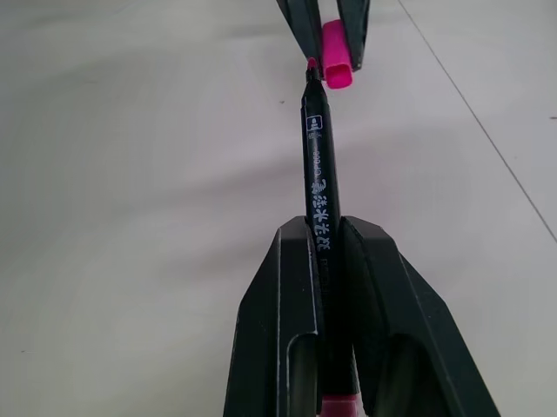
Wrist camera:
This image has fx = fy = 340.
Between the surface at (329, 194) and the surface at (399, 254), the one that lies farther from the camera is the surface at (329, 194).
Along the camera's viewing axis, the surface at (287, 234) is 8.2 centimeters out.
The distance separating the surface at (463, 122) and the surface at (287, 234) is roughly 28.7 centimeters.
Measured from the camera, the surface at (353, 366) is 7.7 centimeters away.
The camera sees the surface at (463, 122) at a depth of 30.2 centimeters.
